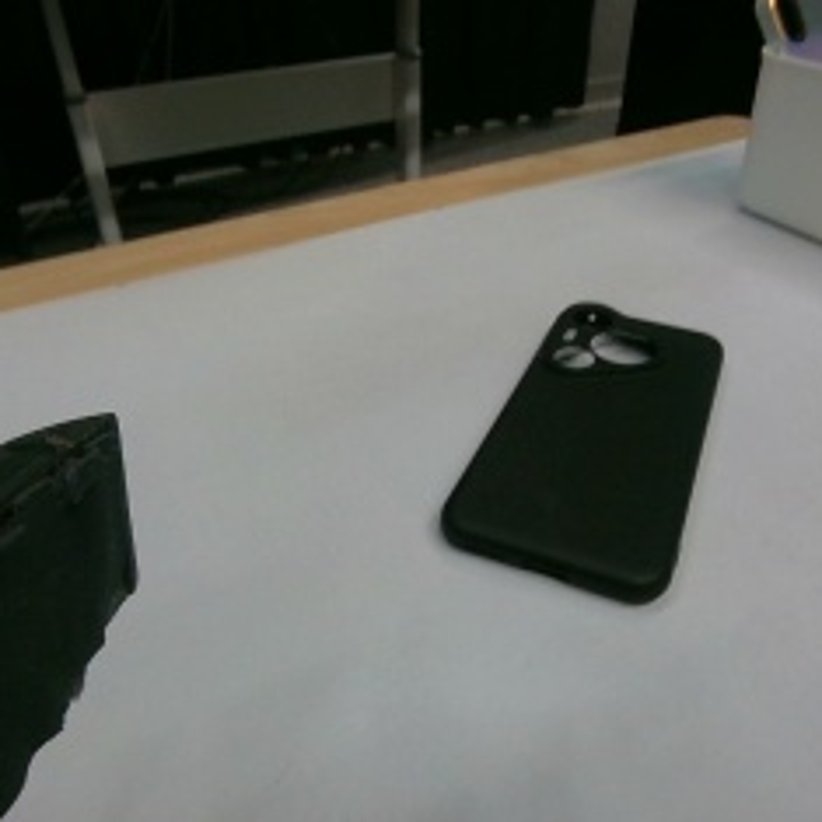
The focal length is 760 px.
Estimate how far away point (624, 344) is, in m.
0.345
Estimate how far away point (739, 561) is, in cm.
25.3
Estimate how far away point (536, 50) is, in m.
2.477
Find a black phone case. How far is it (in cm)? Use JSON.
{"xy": [571, 498], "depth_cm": 26.1}
